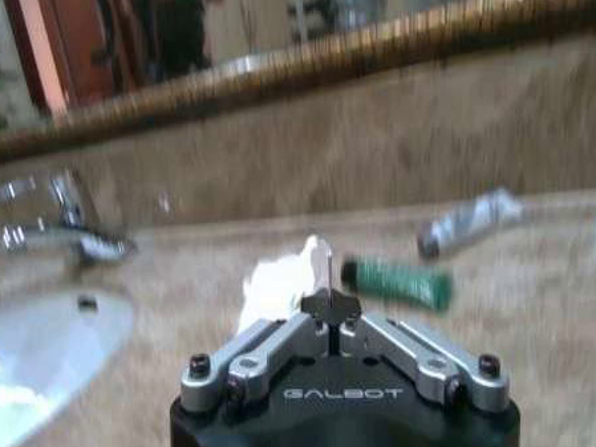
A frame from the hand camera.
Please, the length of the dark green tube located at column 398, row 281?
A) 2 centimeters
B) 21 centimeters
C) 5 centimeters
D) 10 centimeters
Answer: D)
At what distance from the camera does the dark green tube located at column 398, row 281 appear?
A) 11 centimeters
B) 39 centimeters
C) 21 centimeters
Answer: B)
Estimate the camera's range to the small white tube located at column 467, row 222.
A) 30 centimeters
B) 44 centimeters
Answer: B)
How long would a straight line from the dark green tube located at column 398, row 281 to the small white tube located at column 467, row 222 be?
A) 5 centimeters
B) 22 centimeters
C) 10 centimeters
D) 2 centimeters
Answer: C)
